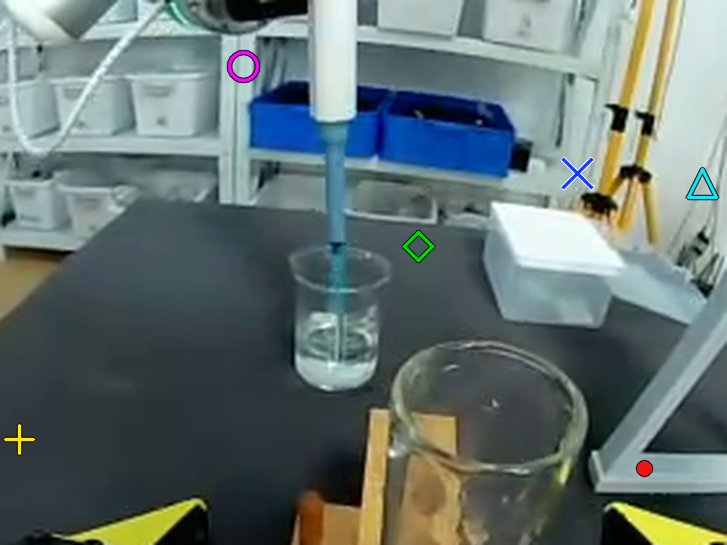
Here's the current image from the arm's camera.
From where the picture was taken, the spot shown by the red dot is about 30 centimetres away.
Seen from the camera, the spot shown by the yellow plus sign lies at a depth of 30 centimetres.
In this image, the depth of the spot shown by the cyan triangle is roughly 218 centimetres.
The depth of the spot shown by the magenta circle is 169 centimetres.
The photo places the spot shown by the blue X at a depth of 173 centimetres.
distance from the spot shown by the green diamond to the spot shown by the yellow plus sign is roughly 44 centimetres
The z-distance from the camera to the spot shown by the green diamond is 60 centimetres.
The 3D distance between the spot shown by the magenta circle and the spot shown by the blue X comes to 116 centimetres.
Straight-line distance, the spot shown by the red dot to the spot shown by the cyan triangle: 240 centimetres.
